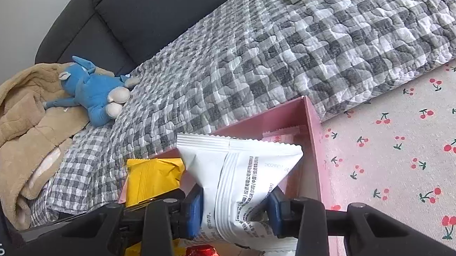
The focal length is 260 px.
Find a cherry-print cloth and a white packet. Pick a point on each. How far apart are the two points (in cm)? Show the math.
Cherry-print cloth: at (429, 153), depth ≈ 16.9 cm
White packet: at (237, 173), depth ≈ 12.9 cm
Gap across the image ≈ 15.6 cm
Depth gap = 16.9 - 12.9 = 4.0 cm
Total distance = √(gap across the image² + depth gap²) = √(15.6² + 4.0²) = 16.1 cm
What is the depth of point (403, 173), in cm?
17.6
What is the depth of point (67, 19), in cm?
84.0
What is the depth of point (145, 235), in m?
0.070
